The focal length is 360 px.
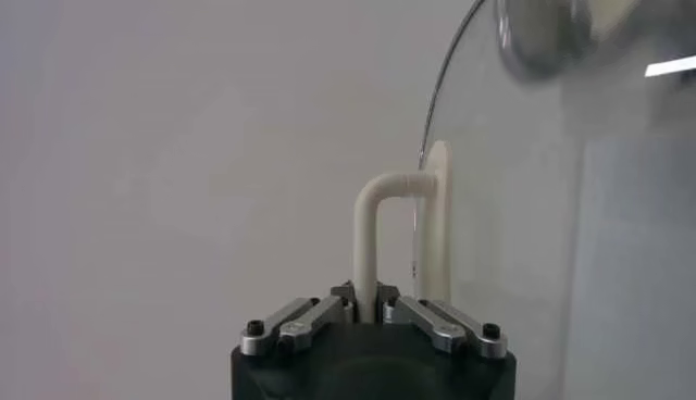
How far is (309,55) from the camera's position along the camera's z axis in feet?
1.94

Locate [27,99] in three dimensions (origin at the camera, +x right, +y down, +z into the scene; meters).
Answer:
(-0.553, -0.184, 0.614)

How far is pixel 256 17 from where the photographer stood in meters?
0.60

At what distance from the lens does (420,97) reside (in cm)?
57.5

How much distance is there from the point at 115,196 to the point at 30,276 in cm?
20.9

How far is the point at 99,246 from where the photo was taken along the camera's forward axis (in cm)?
61.0

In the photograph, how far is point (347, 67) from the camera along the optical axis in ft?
1.92

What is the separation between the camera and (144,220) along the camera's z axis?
0.61 metres

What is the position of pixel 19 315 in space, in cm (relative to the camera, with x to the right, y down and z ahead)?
(-57.4, 19.1, 62.1)

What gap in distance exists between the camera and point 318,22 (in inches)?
23.17

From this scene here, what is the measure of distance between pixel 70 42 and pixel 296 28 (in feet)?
1.27

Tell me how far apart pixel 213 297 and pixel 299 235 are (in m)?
0.18

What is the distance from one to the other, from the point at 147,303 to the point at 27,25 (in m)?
0.52

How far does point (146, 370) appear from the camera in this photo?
608 mm

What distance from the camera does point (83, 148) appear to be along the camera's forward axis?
1.991 feet

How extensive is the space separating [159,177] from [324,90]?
31.7 centimetres

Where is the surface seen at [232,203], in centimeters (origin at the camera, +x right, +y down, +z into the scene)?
(-19.3, -0.4, 59.7)

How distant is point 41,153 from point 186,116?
10.35 inches
